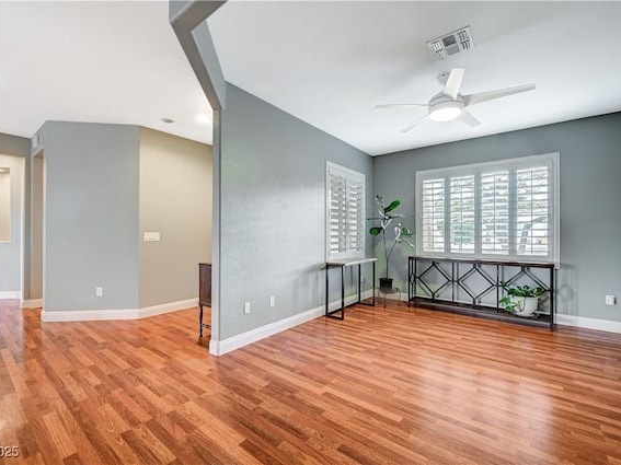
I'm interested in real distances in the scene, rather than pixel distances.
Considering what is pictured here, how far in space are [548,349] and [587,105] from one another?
281 cm

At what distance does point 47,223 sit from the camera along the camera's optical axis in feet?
13.9

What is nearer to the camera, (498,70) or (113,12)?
(113,12)

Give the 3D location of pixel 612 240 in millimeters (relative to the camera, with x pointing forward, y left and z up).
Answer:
(3914, -3716, -95)

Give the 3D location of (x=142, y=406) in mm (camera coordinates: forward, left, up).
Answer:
(2239, 1195, -1242)

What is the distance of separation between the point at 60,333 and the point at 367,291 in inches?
178

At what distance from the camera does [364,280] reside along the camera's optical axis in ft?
18.6

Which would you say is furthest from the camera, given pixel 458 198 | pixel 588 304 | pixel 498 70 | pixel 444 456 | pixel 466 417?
pixel 458 198

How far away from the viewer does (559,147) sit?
167 inches

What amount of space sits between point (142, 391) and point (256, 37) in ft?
9.50

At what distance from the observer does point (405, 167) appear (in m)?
5.59

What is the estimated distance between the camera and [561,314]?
4.21 meters

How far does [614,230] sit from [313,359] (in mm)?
4003

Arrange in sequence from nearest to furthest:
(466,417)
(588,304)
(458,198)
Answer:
(466,417)
(588,304)
(458,198)

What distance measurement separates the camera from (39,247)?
4966 mm

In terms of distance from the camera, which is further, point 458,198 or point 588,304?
point 458,198

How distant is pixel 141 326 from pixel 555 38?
16.9 ft

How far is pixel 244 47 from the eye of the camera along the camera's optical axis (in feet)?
8.50

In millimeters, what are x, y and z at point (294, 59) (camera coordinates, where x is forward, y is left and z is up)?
(2771, 145, 1519)

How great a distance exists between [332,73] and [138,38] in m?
1.65

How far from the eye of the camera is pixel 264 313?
3642mm

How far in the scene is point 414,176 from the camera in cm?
547

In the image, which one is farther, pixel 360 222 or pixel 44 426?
pixel 360 222
